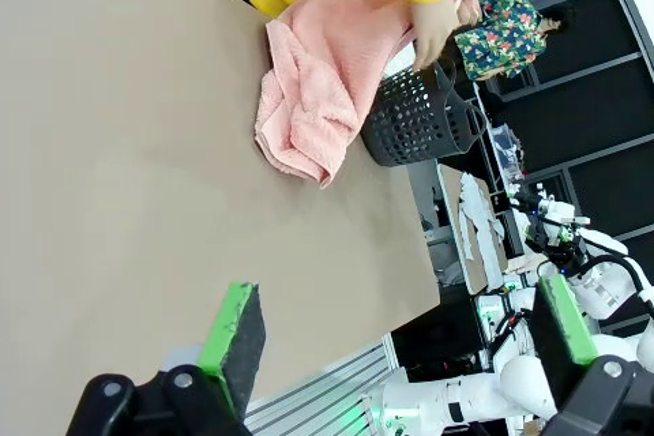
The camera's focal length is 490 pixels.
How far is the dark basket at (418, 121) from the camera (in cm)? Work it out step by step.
Actual span ≈ 20.2 cm
Edge pixels: (412, 70), (430, 159)
Apparent span = √((430 - 412)² + (159 - 70)²) = 91 px
Distance from the camera = focal length × actual span / apparent span = 490 × 20.2 / 91 = 108.8 cm
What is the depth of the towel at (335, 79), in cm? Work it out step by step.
Actual span ≈ 20.0 cm
Edge pixels: (268, 42), (372, 100)
Apparent span = √((372 - 268)² + (100 - 42)²) = 119 px
Distance from the camera = focal length × actual span / apparent span = 490 × 20.0 / 119 = 82.4 cm
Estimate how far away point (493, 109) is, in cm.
490.1
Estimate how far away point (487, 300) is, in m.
2.142
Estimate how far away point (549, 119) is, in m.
4.697
